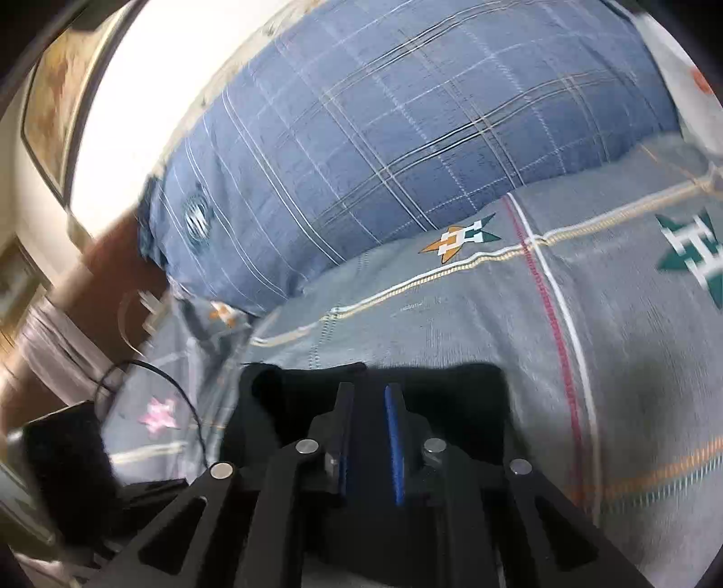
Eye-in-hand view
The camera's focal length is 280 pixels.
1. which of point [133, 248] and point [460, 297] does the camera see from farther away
point [133, 248]
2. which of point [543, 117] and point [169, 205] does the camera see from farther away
point [169, 205]
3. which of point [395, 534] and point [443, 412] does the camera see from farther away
point [443, 412]
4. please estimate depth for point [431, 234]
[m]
0.373 m
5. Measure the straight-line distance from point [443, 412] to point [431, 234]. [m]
0.281 m
